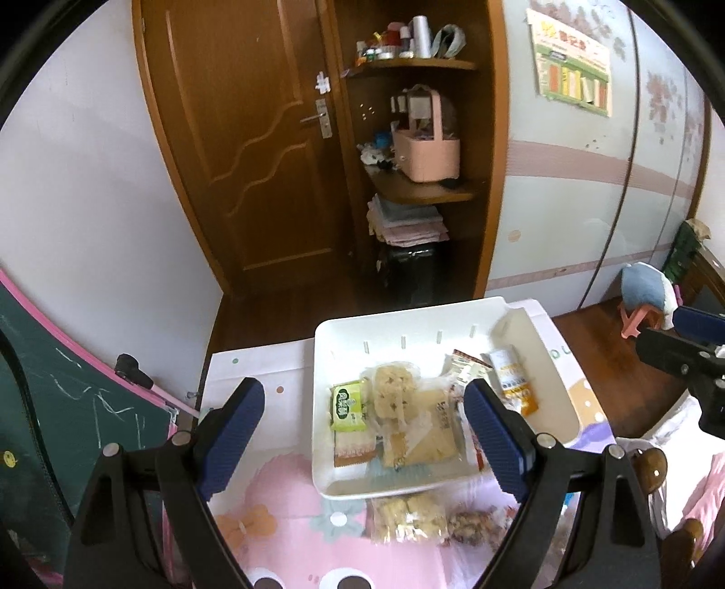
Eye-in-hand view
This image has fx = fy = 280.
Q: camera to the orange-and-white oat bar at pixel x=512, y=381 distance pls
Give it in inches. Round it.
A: 14 in
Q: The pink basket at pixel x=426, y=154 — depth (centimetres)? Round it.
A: 76 cm
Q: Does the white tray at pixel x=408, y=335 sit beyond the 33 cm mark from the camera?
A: yes
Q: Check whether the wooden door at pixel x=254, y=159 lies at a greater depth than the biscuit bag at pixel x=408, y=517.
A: yes
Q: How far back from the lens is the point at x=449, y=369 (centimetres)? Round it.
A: 40 cm
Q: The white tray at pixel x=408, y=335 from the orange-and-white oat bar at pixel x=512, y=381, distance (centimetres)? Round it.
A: 18 cm
